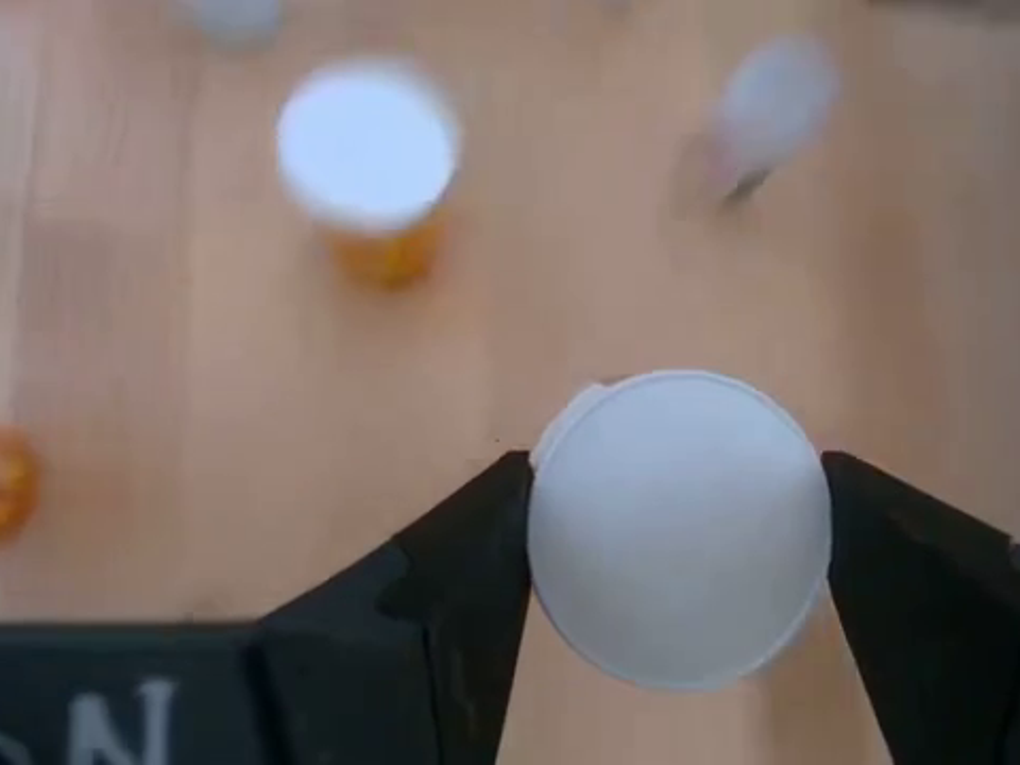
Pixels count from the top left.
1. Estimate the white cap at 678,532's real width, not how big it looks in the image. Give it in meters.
0.042 m.
